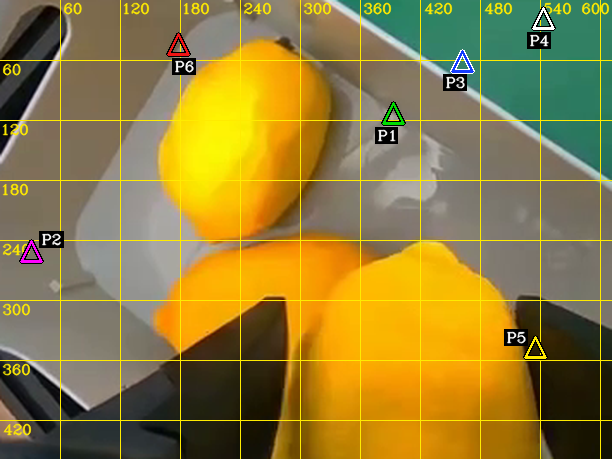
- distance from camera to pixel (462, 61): 19.8 centimeters
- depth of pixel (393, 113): 20.4 centimeters
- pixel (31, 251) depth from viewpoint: 21.2 centimeters
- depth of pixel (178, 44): 21.4 centimeters
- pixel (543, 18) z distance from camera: 19.0 centimeters
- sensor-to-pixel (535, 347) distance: 9.4 centimeters
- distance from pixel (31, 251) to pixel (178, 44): 9.3 centimeters
